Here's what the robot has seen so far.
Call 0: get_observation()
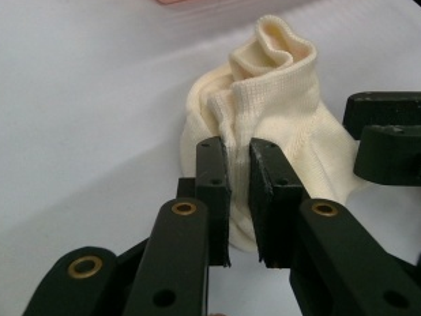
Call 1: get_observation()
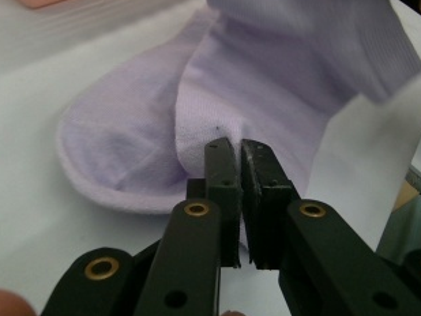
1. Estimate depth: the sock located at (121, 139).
4.4 in
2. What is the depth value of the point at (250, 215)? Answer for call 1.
3.3 in
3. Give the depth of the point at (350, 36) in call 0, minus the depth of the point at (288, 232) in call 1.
6.6 in
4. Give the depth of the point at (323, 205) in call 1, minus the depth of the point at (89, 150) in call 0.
-1.6 in
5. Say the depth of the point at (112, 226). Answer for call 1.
4.6 in
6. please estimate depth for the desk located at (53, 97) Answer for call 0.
4.6 in
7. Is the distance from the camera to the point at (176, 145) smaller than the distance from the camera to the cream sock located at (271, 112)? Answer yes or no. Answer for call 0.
No
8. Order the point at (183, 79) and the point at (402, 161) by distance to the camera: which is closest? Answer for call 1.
The point at (183, 79)
